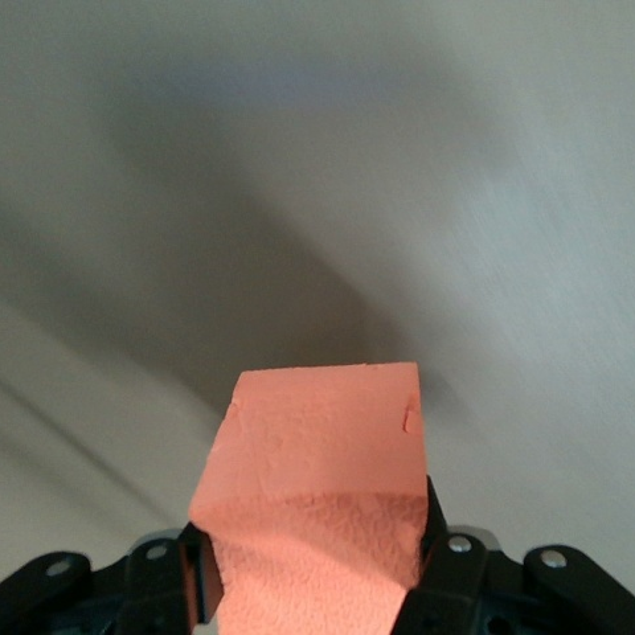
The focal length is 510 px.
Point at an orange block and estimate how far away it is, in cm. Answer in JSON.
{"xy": [308, 503], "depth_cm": 11.4}
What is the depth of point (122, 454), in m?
0.20
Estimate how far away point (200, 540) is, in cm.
12.6
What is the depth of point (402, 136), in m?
0.16
